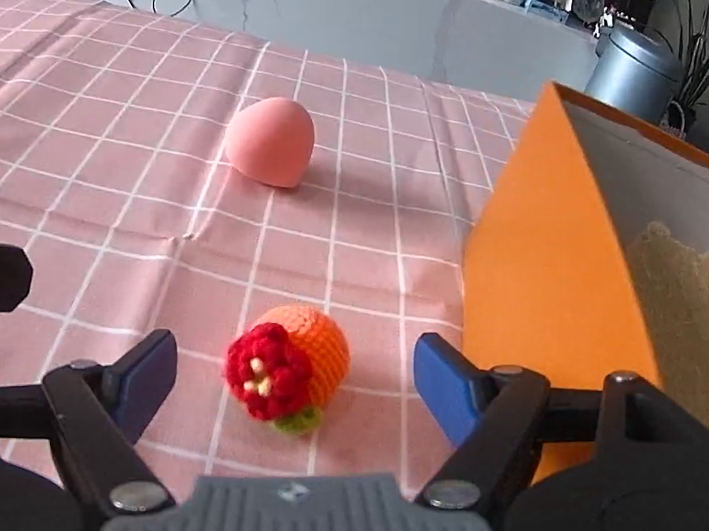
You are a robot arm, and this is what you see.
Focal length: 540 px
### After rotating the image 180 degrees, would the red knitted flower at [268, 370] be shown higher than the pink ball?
yes

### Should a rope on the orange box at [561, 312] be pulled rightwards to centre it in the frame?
no

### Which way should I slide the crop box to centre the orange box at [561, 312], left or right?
right

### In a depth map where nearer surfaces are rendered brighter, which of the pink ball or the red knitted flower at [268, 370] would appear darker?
the pink ball

